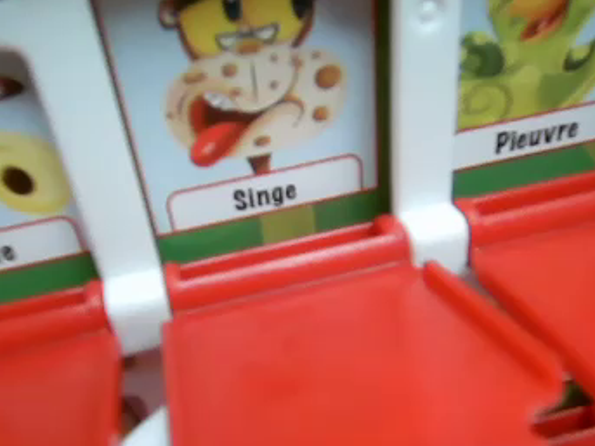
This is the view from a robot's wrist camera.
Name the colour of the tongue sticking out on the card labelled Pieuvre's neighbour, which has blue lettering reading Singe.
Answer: Red; the lettering is black, not blue.
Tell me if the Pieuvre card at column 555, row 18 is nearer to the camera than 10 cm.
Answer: yes
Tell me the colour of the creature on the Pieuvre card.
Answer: Green
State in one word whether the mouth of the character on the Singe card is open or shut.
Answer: Open
